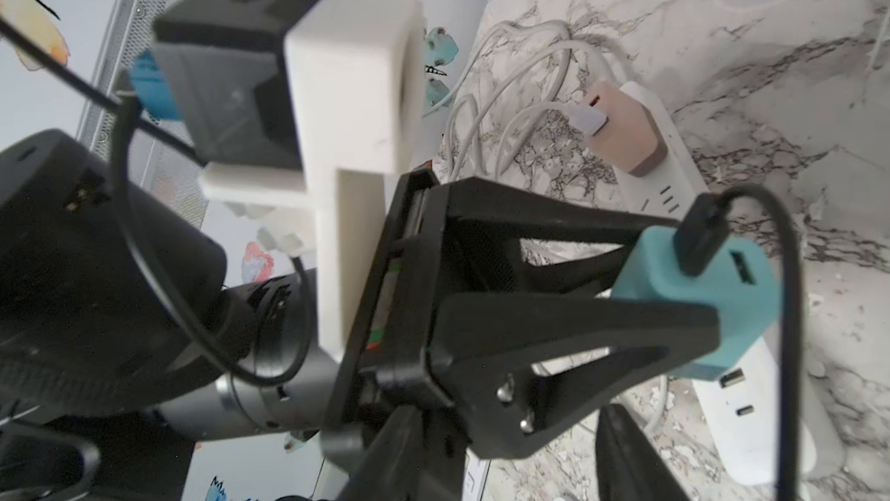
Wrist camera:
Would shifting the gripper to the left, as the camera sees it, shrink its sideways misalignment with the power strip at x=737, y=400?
no
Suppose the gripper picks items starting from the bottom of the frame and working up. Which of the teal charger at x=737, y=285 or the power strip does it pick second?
the teal charger
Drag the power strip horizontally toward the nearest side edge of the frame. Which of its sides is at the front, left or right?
right
